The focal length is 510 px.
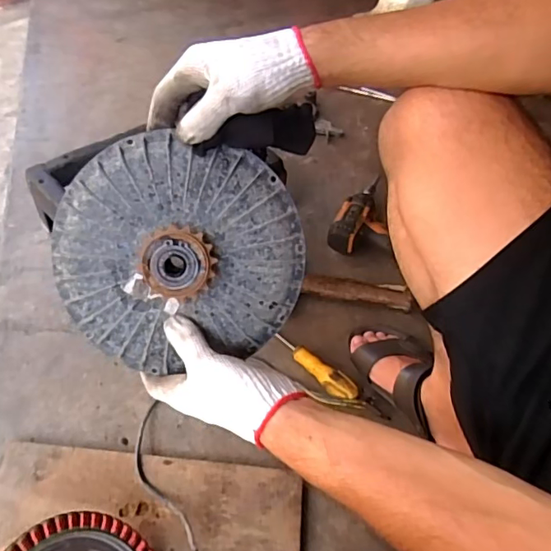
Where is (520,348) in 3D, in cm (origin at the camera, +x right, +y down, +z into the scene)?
(21.1, 6.3, 43.6)

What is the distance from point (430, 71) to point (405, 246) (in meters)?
0.16

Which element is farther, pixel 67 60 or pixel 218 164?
pixel 67 60

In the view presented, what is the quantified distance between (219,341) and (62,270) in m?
0.15

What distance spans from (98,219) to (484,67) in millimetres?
336

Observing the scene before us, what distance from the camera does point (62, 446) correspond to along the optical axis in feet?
2.17

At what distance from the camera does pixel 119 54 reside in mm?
1504

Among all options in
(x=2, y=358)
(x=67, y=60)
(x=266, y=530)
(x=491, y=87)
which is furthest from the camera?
(x=67, y=60)

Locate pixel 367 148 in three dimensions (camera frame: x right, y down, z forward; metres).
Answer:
(0.211, -0.293, 1.158)

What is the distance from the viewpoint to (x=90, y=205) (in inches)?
17.11

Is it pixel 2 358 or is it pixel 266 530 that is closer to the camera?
pixel 266 530

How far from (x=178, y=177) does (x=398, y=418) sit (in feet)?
1.54

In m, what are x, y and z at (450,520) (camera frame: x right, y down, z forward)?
(0.106, 0.149, 0.311)

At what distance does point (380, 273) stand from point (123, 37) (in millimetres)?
1210

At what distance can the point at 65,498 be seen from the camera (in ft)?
2.04

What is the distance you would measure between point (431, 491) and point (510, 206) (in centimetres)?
22.8

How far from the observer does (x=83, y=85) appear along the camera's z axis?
1375 millimetres

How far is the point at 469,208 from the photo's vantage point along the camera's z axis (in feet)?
1.36

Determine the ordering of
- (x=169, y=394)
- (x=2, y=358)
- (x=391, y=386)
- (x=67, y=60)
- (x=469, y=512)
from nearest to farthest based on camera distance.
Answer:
(x=469, y=512), (x=169, y=394), (x=391, y=386), (x=2, y=358), (x=67, y=60)

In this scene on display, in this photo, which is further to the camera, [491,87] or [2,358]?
[2,358]

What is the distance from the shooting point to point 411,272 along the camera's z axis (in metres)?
0.50

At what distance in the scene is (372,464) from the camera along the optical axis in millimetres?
353

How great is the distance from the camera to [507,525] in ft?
0.98
